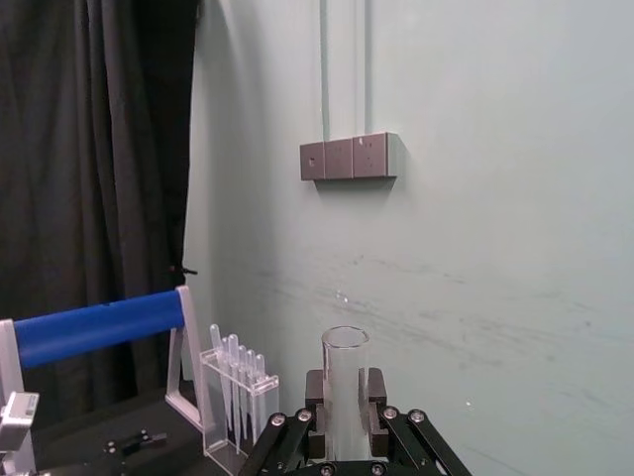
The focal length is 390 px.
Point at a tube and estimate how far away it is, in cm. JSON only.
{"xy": [353, 426], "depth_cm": 14.5}
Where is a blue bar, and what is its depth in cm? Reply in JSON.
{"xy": [52, 337], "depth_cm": 61.3}
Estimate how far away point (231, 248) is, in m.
1.397
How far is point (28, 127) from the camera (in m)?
1.112
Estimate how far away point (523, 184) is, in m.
0.632
